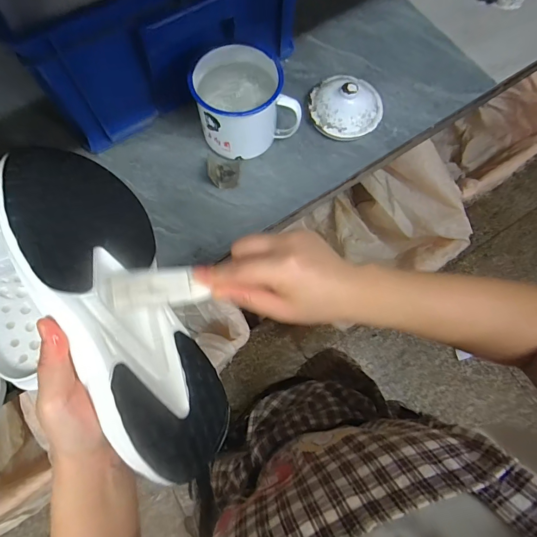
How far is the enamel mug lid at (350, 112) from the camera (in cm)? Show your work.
Edge pixels: (307, 108), (383, 108)
True size ~ 10.3 cm
Size in pixels = 383 - 307 = 76 px
Focal length ~ 360 px
Distance from the camera = focal length * true size / size in pixels = 360 * 10.3 / 76 = 48.8 cm
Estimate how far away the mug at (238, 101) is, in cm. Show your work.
Edge pixels: (214, 48), (264, 152)
True size ~ 14.6 cm
Size in pixels = sqrt((264 - 214)**2 + (152 - 48)**2) = 115 px
Distance from the camera = focal length * true size / size in pixels = 360 * 14.6 / 115 = 45.7 cm
